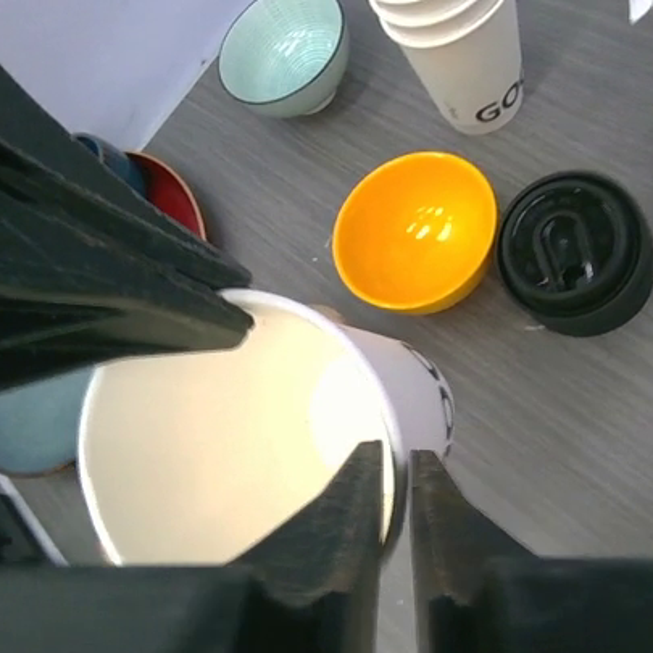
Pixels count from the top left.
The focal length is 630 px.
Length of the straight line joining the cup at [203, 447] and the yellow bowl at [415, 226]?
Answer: 29.8 centimetres.
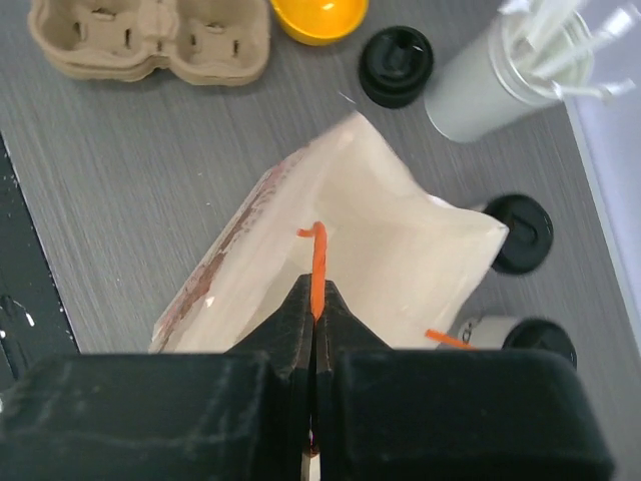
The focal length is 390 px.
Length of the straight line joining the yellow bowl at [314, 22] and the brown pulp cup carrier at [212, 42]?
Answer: 12.1 centimetres.
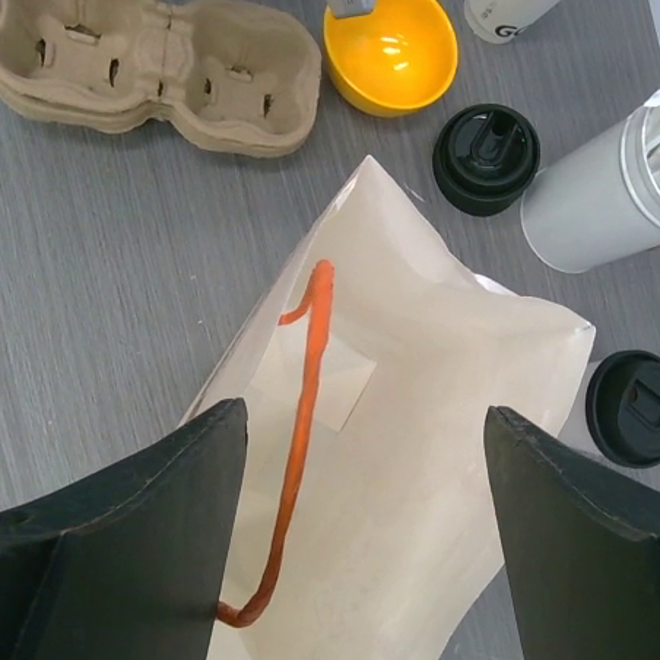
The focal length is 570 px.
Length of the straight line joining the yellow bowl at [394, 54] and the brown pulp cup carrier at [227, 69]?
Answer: 14.2 centimetres.
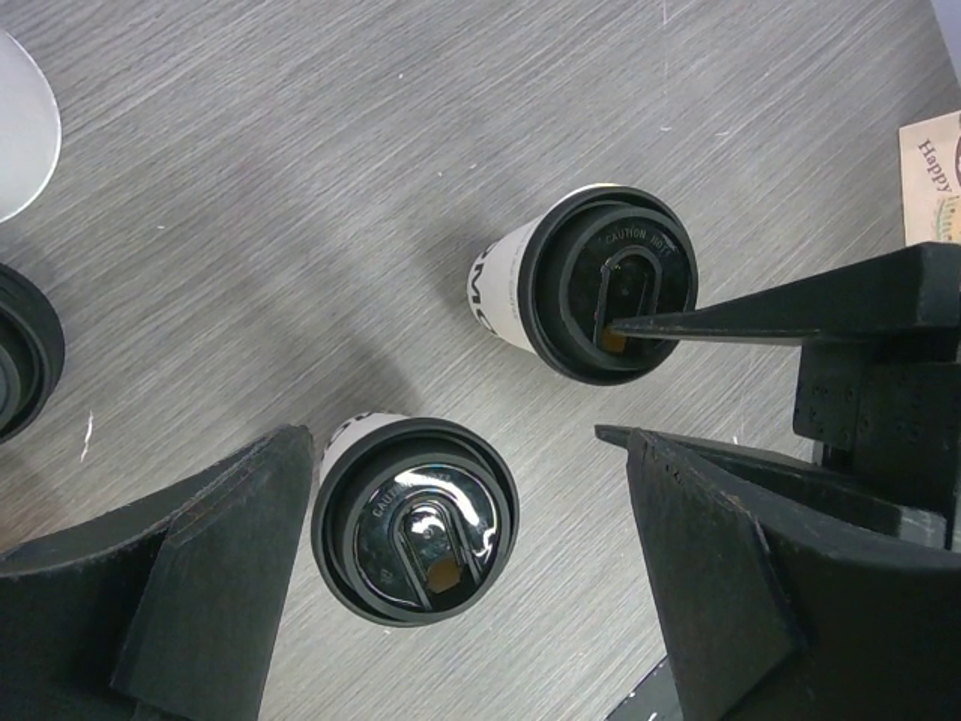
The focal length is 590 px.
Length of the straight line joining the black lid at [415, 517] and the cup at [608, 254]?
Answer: 13.5 centimetres.
